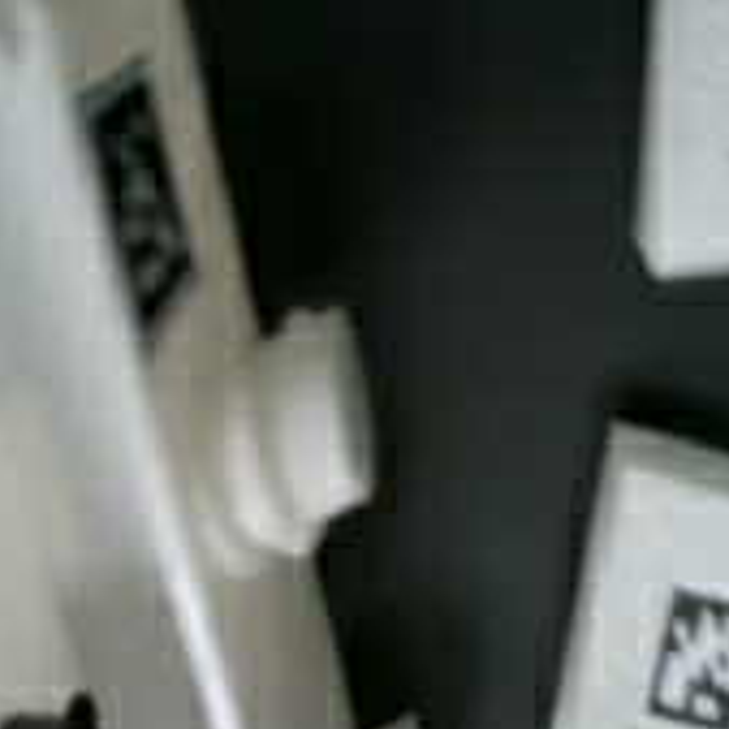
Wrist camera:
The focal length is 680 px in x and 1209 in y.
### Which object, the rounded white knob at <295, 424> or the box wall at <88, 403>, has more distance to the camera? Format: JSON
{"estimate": "box wall"}

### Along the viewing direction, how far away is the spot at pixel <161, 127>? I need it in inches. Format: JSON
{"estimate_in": 4.8}

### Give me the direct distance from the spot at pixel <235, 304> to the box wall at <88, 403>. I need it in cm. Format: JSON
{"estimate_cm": 3.9}

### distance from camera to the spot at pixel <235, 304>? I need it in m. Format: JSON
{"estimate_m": 0.140}

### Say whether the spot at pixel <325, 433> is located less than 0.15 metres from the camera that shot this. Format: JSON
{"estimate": true}

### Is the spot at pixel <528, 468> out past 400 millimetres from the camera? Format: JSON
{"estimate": false}

